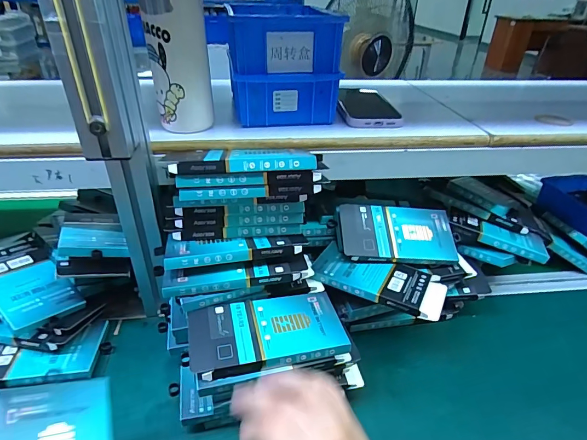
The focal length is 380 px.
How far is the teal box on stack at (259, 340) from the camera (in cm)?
38.7
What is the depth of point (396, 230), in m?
0.49
